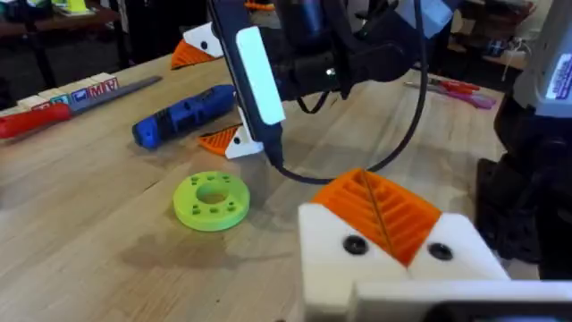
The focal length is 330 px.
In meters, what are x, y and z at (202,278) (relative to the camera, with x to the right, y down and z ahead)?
(-0.079, 0.111, 0.315)

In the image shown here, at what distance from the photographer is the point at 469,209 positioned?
0.44 meters

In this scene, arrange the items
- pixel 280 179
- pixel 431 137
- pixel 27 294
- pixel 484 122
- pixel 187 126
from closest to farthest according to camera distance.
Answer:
pixel 27 294, pixel 280 179, pixel 187 126, pixel 431 137, pixel 484 122

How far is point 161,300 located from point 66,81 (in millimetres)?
2611

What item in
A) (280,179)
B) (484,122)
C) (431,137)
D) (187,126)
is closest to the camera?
(280,179)

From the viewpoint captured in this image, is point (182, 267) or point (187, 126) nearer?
point (182, 267)

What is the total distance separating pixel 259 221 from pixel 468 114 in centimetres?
54.7

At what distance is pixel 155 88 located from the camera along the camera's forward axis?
0.63 metres

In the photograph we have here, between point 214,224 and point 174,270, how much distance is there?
2.39 inches

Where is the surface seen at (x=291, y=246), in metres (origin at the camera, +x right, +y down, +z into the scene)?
(0.009, 0.090, 0.358)

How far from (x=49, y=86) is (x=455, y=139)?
0.86 meters

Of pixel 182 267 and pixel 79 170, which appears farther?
pixel 79 170

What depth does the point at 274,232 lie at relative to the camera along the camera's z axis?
37.2cm

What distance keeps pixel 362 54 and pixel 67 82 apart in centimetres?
259.6

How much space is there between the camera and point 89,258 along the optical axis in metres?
0.32

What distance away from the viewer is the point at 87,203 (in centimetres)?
37.6

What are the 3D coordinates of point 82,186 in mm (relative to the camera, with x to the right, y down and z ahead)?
(-246, 27, 398)

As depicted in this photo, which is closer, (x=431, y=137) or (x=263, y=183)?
(x=263, y=183)

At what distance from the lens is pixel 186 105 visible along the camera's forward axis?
509 millimetres

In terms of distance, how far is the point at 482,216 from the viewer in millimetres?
416

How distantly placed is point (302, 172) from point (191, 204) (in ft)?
0.55

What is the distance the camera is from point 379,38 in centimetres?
35.3

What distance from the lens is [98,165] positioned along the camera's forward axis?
432 mm
